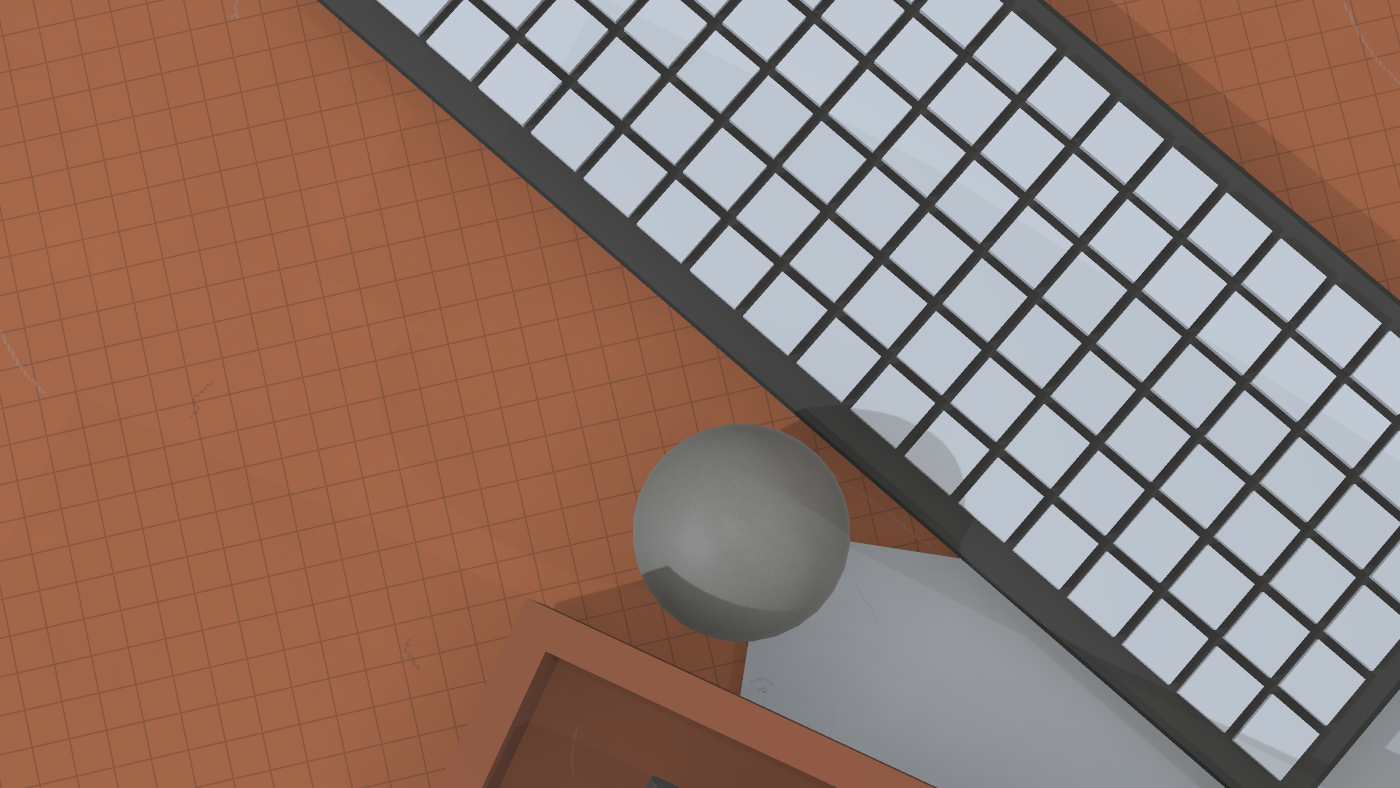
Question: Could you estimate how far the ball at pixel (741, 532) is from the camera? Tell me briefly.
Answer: Estimated at 61.1 centimeters.

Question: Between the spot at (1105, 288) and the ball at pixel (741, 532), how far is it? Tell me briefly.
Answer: That's roughly 12.6 centimeters.

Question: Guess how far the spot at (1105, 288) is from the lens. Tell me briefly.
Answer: It's roughly 65.8 centimeters from the lens.

